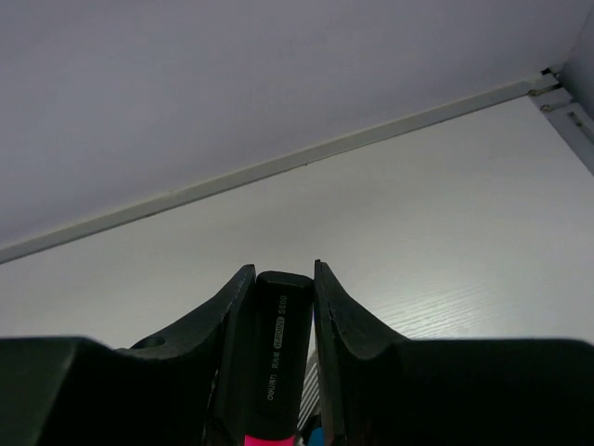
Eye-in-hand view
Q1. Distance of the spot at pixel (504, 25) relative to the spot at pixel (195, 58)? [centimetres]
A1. 34.1 centimetres or so.

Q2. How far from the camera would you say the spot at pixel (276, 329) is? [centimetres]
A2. Depth: 13.4 centimetres.

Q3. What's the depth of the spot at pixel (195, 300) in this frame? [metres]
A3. I'd estimate 0.409 metres.

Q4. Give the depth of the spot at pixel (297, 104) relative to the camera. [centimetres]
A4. Its depth is about 44.1 centimetres.

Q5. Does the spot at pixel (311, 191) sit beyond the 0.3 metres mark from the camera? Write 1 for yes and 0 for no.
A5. 1

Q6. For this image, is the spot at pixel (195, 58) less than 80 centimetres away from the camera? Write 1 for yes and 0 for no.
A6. 1

